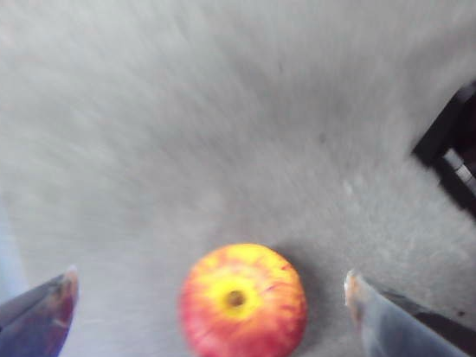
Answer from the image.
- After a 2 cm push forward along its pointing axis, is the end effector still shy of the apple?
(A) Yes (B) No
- A
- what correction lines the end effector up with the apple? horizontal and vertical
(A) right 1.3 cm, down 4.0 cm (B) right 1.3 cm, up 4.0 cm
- A
